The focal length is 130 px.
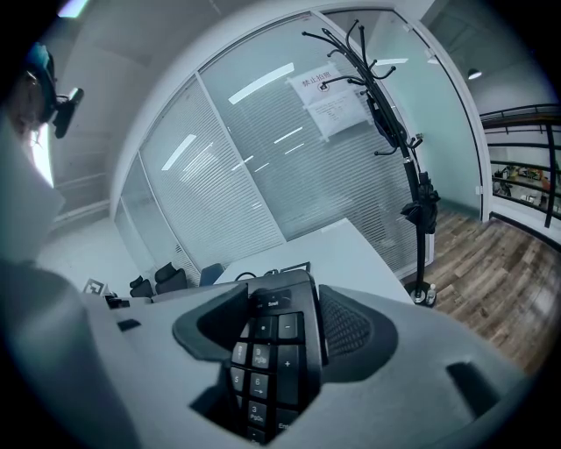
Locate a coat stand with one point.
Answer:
[399, 150]

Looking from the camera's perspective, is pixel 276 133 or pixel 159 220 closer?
pixel 276 133

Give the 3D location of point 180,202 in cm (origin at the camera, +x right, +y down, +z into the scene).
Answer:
(-94.2, -16.3, 104.0)

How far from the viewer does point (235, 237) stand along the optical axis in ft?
3.33

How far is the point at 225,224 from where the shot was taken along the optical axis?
1.00 meters

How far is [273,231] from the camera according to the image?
3.049ft

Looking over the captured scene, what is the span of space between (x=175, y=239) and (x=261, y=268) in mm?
1128

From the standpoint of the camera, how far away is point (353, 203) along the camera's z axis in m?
0.77

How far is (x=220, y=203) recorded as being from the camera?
948 millimetres

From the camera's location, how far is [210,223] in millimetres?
1027

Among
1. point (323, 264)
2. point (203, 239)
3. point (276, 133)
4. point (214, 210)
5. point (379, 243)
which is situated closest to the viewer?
point (323, 264)

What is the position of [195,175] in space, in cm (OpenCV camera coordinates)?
(-68.8, -35.3, 92.0)

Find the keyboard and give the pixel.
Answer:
(273, 352)

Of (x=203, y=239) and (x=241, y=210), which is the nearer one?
(x=241, y=210)

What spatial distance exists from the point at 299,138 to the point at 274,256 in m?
0.73

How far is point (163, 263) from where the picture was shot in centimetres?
148.0

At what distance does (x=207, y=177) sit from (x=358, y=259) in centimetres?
107.8

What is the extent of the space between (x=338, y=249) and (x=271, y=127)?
0.79 meters

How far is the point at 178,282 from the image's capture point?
1229mm
